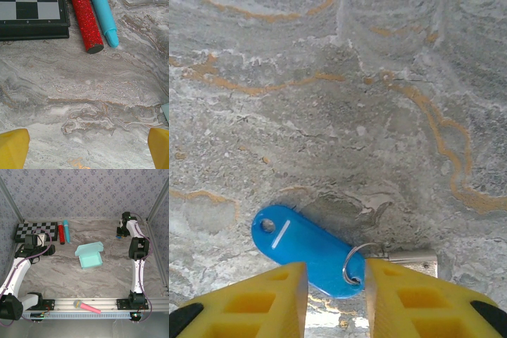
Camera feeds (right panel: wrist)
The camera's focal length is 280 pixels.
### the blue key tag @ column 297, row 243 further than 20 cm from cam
No.

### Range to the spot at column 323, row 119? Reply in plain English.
The depth is 9.7 cm.

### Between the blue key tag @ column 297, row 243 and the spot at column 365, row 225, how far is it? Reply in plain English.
Just about 2.7 cm.

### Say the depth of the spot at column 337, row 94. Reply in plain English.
9.5 cm from the camera.

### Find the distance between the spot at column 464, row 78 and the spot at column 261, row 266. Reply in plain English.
10.3 cm or so.

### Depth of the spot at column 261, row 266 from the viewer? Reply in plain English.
Estimated at 11.1 cm.

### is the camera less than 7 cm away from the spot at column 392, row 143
No.

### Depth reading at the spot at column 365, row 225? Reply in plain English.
It's about 10.4 cm away.

